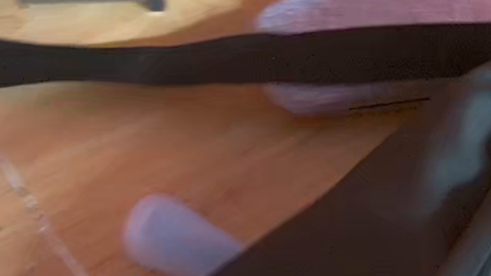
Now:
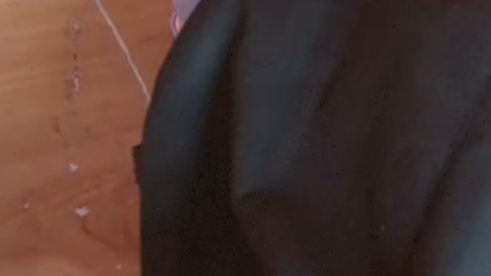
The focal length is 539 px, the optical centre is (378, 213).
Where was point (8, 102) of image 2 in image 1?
out of view
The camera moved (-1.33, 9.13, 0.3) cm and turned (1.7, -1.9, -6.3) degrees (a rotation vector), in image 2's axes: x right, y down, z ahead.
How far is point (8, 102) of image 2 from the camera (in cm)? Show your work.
In image 1: out of view, so can't triangulate
Depth ≈ 22.9 cm
